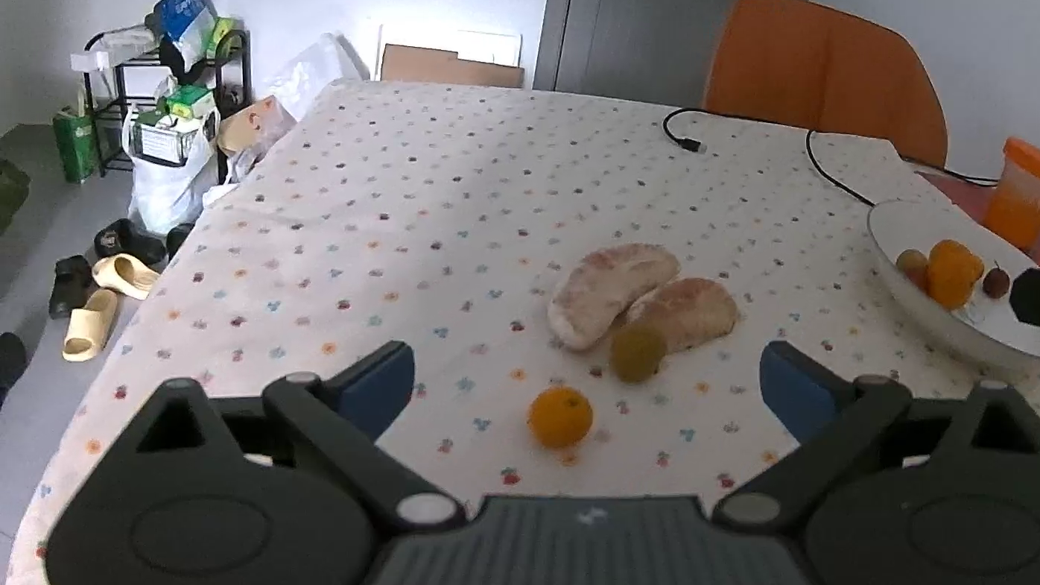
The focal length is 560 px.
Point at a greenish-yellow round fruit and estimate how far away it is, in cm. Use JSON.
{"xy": [638, 352], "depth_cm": 25.1}
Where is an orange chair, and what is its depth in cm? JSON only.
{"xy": [820, 75], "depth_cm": 85.6}
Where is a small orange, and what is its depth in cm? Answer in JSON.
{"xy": [561, 416], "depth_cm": 20.7}
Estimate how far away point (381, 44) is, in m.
1.64
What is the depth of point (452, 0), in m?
1.62
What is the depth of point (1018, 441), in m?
0.06
